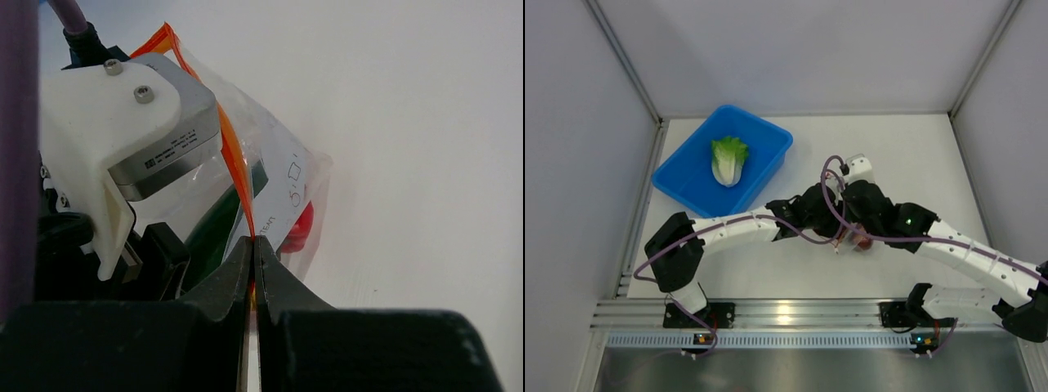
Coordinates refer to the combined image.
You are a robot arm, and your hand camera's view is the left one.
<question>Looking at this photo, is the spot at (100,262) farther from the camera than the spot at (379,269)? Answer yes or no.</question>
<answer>no</answer>
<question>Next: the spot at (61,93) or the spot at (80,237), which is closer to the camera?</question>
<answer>the spot at (61,93)</answer>
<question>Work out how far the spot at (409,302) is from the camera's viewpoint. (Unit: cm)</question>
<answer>around 38.6 cm</answer>
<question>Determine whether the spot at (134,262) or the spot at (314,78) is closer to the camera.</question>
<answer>the spot at (134,262)</answer>
